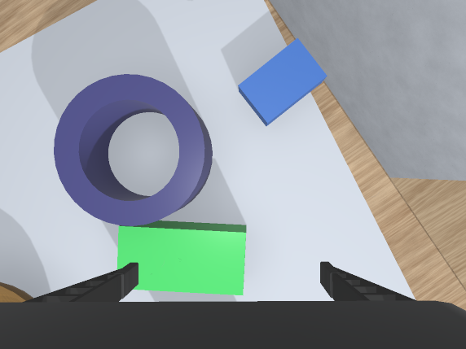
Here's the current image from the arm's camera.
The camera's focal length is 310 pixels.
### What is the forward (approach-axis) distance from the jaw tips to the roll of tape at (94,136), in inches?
3.3 inches

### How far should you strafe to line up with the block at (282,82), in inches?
1.5 inches right

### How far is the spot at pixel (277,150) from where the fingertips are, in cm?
13.9 centimetres

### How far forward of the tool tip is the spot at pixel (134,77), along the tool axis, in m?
0.061 metres

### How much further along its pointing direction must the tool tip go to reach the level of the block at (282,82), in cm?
8.8 centimetres

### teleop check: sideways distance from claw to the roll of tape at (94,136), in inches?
4.5 inches left

